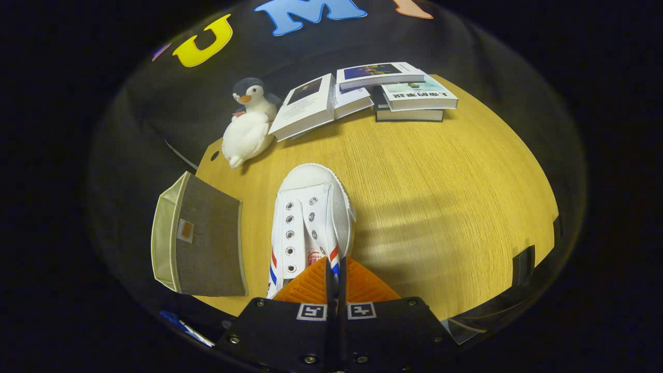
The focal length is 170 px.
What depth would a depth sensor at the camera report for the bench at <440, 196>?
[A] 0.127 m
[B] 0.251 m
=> [B]
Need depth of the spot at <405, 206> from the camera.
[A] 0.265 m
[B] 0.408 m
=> [A]
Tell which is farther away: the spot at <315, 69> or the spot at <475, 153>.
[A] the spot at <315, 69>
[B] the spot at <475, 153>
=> [A]
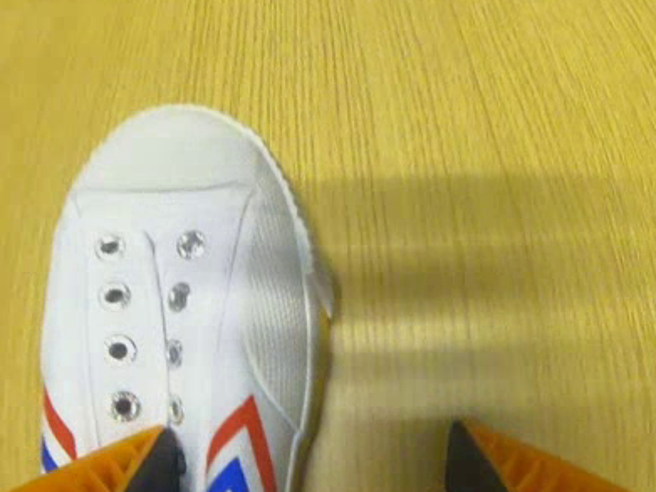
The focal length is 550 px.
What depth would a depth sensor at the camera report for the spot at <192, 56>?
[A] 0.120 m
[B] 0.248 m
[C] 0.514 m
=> [B]
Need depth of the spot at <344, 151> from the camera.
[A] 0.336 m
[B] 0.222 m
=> [B]
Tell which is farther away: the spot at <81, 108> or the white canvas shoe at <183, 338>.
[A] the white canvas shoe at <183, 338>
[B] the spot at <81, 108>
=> [B]
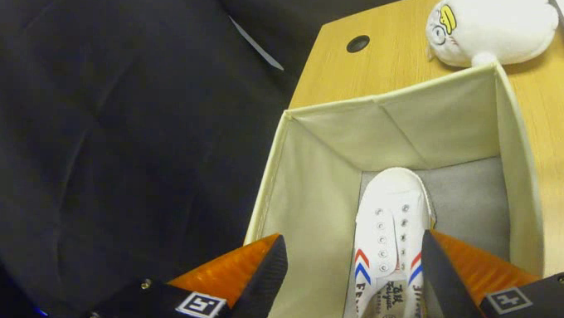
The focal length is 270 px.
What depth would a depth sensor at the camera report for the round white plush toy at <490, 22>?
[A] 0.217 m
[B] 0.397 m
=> [A]
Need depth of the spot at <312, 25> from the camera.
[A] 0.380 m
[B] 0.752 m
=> [B]
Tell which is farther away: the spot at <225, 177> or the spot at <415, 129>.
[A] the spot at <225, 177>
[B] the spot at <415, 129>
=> [A]
